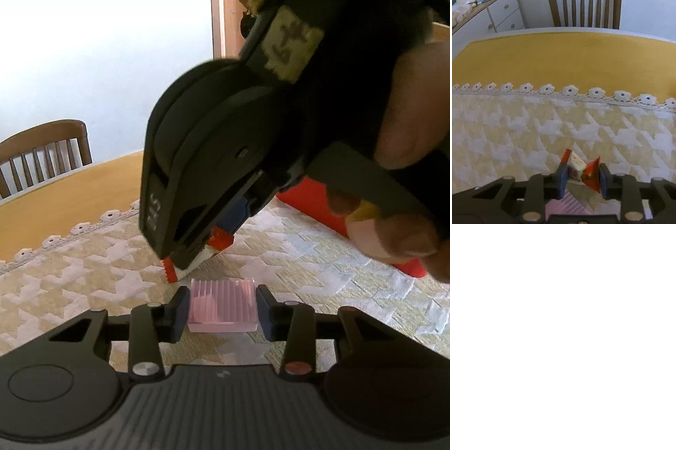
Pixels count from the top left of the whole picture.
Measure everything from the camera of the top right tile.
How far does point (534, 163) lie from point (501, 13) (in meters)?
0.90

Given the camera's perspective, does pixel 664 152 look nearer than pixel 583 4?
Yes

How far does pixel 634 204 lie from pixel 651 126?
0.483 feet

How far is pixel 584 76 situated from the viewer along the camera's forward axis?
24.9cm

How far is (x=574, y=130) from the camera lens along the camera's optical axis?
0.20 meters

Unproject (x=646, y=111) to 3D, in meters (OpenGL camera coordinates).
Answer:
(0.103, 0.002, -0.197)

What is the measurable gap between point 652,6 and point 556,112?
93.8cm

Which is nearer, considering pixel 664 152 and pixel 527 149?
pixel 664 152

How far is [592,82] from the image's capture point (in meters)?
0.24

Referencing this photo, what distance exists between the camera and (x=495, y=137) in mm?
213

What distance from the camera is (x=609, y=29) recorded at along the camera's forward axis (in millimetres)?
330

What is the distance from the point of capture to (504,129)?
8.57 inches

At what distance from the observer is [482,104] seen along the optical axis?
0.26 m

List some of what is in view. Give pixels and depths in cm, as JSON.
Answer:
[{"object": "pink block", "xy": [569, 203], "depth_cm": 14.8}, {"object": "cluttered cabinet", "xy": [503, 11], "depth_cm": 79.6}]

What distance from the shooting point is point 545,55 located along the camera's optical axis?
0.30 meters

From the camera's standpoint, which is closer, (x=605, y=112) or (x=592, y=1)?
(x=605, y=112)

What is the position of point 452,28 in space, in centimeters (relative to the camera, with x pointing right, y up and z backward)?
(-46.0, 34.5, -53.2)
